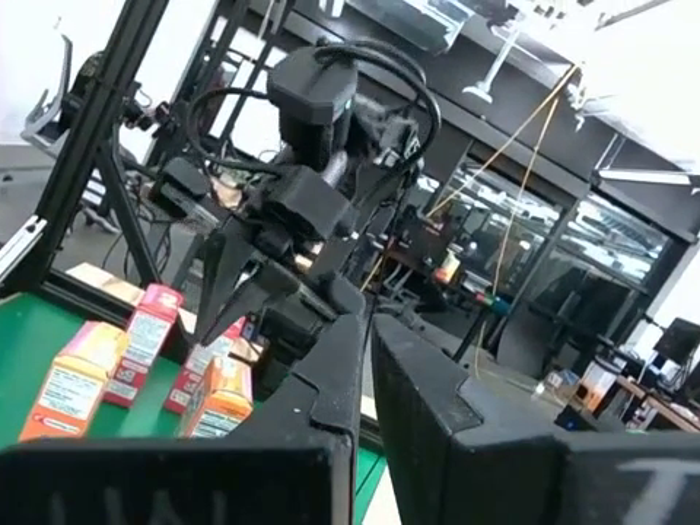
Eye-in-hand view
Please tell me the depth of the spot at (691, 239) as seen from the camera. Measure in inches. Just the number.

181.6

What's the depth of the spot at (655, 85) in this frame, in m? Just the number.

3.576

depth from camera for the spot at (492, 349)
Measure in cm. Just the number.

469.5

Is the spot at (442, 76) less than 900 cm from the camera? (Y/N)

Y

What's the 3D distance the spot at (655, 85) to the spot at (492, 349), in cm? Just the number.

258.3

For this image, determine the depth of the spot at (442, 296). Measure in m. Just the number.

4.538

